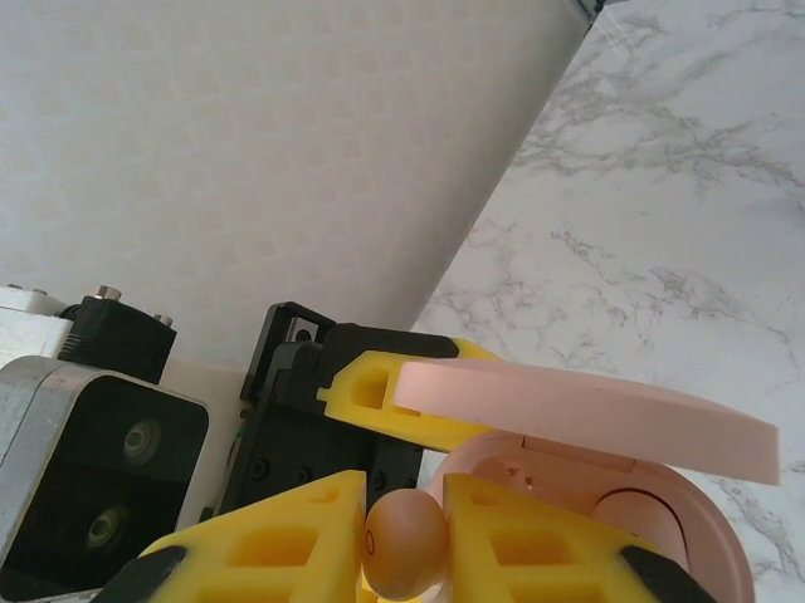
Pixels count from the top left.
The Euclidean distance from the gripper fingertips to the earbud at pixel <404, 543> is 0.011 m.
